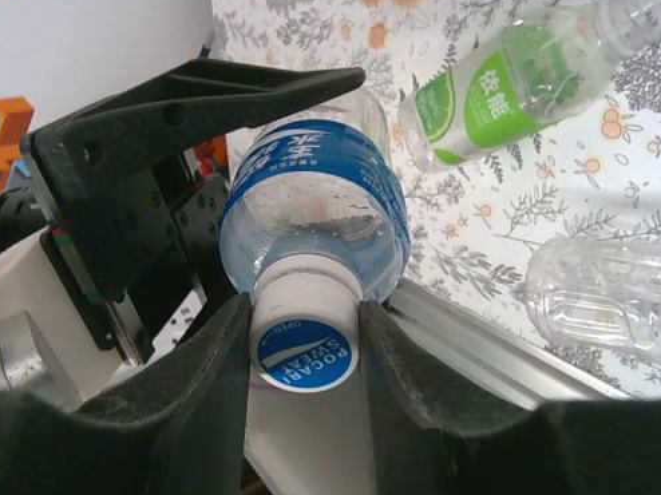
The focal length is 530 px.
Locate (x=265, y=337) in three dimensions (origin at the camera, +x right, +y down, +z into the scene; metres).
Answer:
(-0.016, 0.023, 0.133)

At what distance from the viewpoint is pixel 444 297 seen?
1.496 ft

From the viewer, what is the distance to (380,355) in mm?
103

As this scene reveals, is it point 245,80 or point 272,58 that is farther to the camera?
point 272,58

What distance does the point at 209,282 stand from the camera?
0.234 metres

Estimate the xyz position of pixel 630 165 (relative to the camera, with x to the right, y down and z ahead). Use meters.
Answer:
(0.169, -0.046, 0.299)

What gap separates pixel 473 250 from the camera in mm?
415

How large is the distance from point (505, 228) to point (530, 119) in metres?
0.111

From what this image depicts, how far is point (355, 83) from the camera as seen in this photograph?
20.8cm

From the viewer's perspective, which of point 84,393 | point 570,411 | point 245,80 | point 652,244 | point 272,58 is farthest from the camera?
point 272,58

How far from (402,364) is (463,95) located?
25.1cm

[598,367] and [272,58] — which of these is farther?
[272,58]

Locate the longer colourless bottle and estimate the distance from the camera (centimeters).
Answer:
[644,308], 31.5 centimeters

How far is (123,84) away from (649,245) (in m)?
0.643

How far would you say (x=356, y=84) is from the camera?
0.682ft

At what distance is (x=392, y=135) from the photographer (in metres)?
0.455

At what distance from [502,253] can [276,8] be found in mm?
355

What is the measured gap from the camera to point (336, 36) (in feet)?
1.584

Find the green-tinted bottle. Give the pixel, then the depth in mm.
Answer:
(522, 80), 279 mm

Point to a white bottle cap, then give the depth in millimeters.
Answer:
(303,337), 132 millimeters
